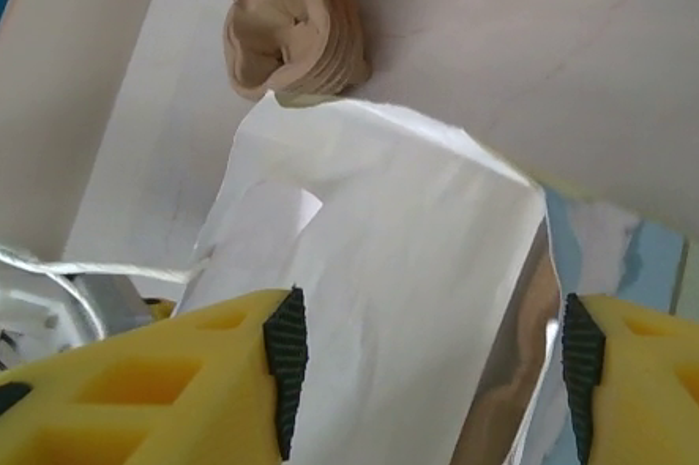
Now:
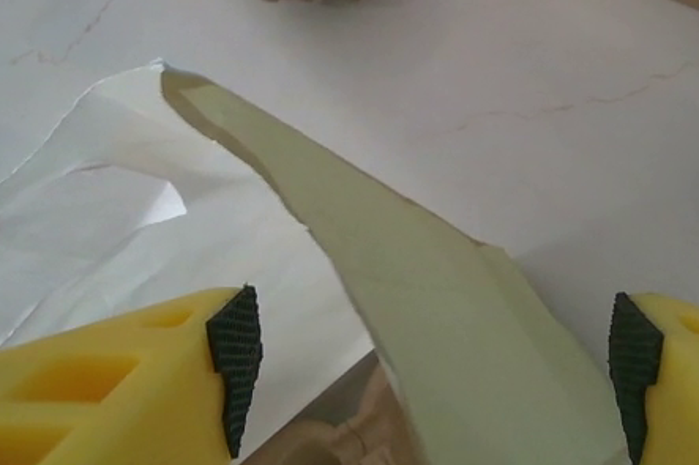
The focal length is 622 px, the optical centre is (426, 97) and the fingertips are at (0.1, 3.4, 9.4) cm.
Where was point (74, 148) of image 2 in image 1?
[243, 175]
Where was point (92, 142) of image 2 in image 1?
[251, 169]
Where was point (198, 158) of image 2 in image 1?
[316, 167]
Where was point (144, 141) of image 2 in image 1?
[280, 160]
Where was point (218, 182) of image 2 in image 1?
[335, 183]
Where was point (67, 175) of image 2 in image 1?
[245, 196]
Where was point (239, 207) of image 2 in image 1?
[355, 204]
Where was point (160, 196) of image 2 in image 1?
[302, 203]
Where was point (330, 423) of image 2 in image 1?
[505, 382]
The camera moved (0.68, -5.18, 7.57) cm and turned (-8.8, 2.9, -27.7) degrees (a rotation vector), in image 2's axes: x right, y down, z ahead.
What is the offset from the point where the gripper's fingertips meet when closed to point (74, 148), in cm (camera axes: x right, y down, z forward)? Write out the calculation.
Match in image 1: (243, 175)
Lens distortion: small
With the camera's turn undone = (243, 175) rotated by (8.8, -2.9, 27.7) degrees = (216, -20)
Parallax in y = -20 - 148 = -168 px
Pixels from centre = -20 - 97 = -117 px
Depth = (focal length * move down - pixels from centre * move ahead) / parallax = (622 * (-5.18) - (-117) * 7.57) / (-168) = (-3221.96 - (-885.69)) / (-168) = -2336.27 / (-168) = 13.9 cm
Right of the camera = (x - centre x) * depth / focal length = (74 - 426) * 13.9 / 622 = -7.9 cm
Down from the camera = (y - centre y) * depth / focal length = (148 - 97) * 13.9 / 622 = 1.1 cm
From the fingertips = (right, down, depth) - fingertips = (-7.9, 1.1, 13.9) - (0.1, 3.4, 9.4) = (-8.0, -2.3, 4.5) cm
If I closed now, would that point be between the fingertips? no
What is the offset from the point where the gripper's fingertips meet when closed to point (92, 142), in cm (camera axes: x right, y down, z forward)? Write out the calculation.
Match in image 1: (251, 169)
Lens distortion: small
With the camera's turn undone = (251, 169) rotated by (8.8, -2.9, 27.7) degrees = (226, -22)
Parallax in y = -22 - 142 = -164 px
Pixels from centre = -22 - 97 = -119 px
Depth = (focal length * move down - pixels from centre * move ahead) / parallax = (622 * (-5.18) - (-119) * 7.57) / (-164) = (-3221.96 - (-900.83)) / (-164) = -2321.13 / (-164) = 14.2 cm
Right of the camera = (x - centre x) * depth / focal length = (92 - 426) * 14.2 / 622 = -7.6 cm
Down from the camera = (y - centre y) * depth / focal length = (142 - 97) * 14.2 / 622 = 1.0 cm
From the fingertips = (right, down, depth) - fingertips = (-7.6, 1.0, 14.2) - (0.1, 3.4, 9.4) = (-7.7, -2.4, 4.8) cm
If I closed now, would that point be between the fingertips? no
